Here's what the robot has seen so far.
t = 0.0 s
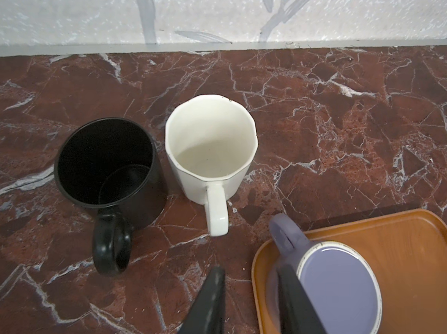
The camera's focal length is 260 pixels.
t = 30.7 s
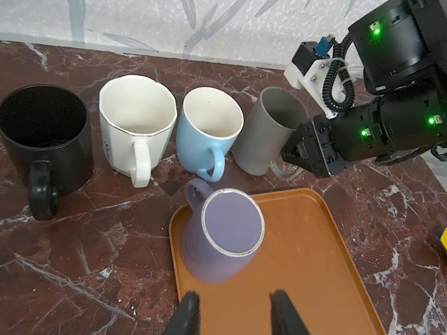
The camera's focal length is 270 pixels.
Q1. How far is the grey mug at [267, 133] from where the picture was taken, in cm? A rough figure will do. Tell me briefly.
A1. Around 36 centimeters.

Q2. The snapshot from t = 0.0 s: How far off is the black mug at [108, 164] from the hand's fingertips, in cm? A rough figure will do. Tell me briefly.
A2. Approximately 25 centimeters.

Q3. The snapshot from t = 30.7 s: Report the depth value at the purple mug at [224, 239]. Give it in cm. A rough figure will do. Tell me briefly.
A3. Somewhere near 28 centimeters.

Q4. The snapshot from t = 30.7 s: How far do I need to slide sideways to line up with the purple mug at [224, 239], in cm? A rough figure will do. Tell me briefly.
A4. Something like 1 centimeter left.

